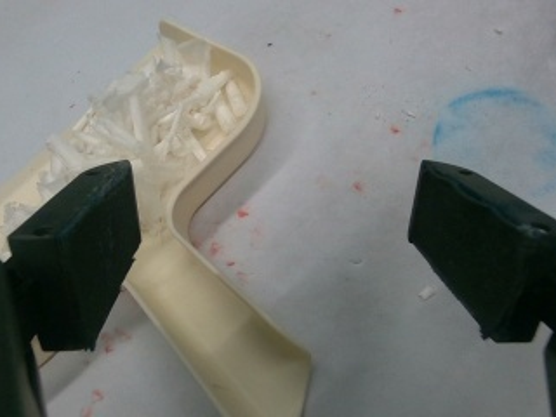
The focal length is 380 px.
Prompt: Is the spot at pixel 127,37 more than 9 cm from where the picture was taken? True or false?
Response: true

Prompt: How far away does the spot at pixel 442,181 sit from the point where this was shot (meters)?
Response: 0.090 m

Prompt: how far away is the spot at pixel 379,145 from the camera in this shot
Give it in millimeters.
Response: 152 mm

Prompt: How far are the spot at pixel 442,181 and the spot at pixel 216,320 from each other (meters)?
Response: 0.086 m

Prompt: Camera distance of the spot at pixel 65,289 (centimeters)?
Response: 6.9 cm

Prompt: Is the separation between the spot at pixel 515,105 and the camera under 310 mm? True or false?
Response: true

